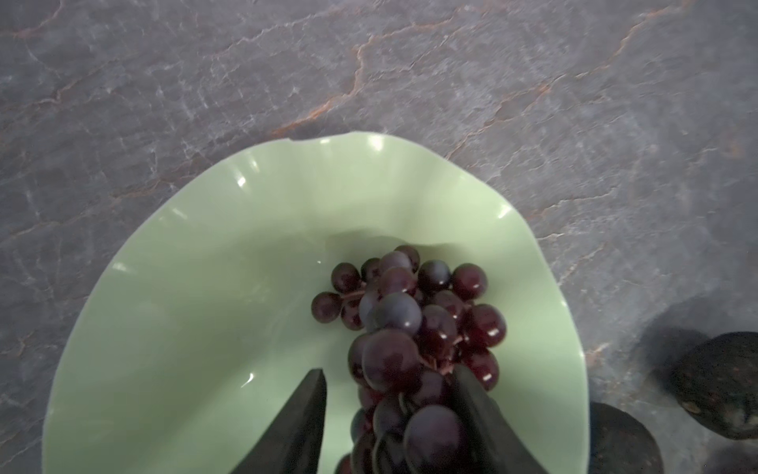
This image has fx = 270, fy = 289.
The gap from the gripper tips to the fruit bowl @ (196, 313) is around 10.6cm.
